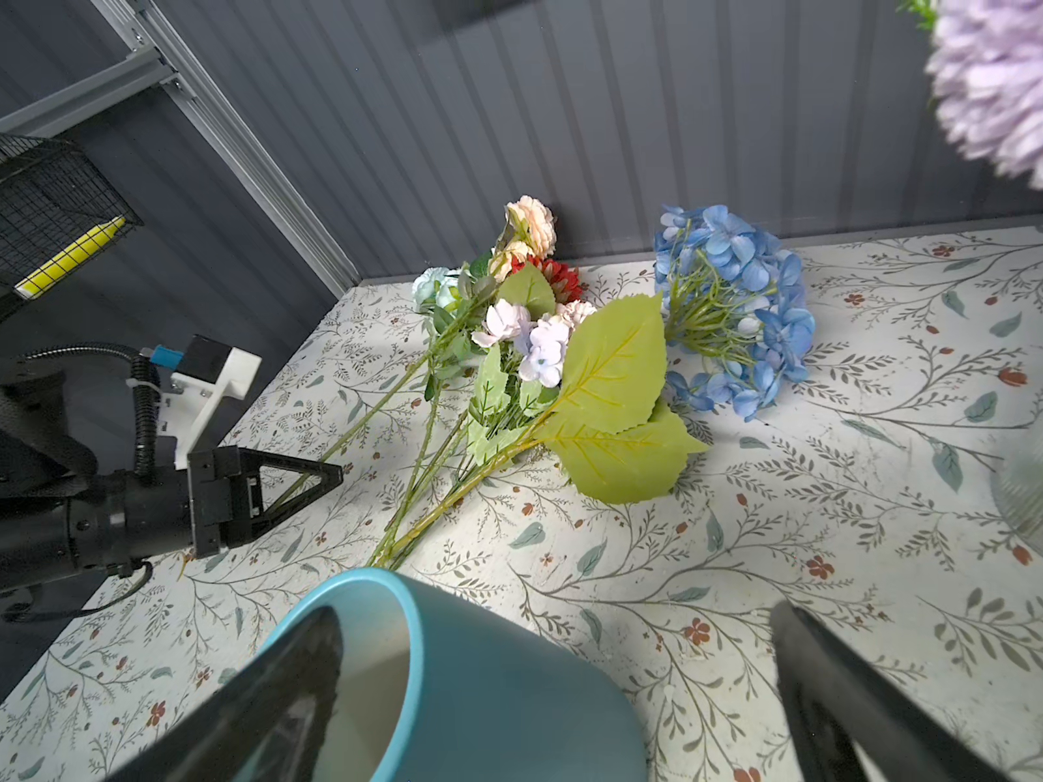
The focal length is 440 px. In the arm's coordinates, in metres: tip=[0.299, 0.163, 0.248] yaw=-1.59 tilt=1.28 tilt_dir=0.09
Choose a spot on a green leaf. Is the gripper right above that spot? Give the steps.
Green leaf: at (615, 354)
Where the gripper would land: (690, 770)
Error right in the image: about 0.002 m
Error up in the image: about 0.228 m
Image right, in the arm's axes = (cos(yaw), sin(yaw)) = (cos(-1.59), sin(-1.59)) = (-0.019, -1.000)
Image up, in the arm's axes = (-sin(yaw), cos(yaw)) = (1.000, -0.019)
Move = error right * image right + error up * image up = 0.002 * (-0.019, -1.000) + 0.228 * (1.000, -0.019) = (0.228, -0.006) m
Goal = tip + move = (0.299, 0.163) + (0.228, -0.006) = (0.527, 0.157) m
Length of the move = sqrt(0.228^2 + (-0.006)^2) = 0.228 m
Lined up (within 0.02 m)? 0.228 >= 0.02, so no
